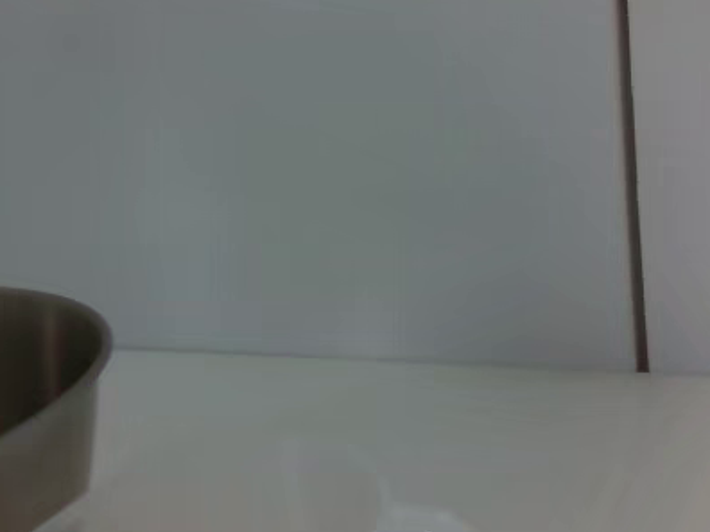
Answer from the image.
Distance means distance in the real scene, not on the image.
The spot at [341, 203] and the spot at [124, 400] sit about 0.137 m from each other.
Judging by eye, the spot at [554, 27] is 0.449 m from the camera.
The spot at [341, 203] has a depth from the camera of 0.513 m.
The straight-line distance between the spot at [45, 17] and the spot at [554, 27] is 0.267 m.
From where the picture was taken, the spot at [456, 522] is about 0.373 m away.
The picture puts the spot at [124, 400] at a depth of 0.506 m.
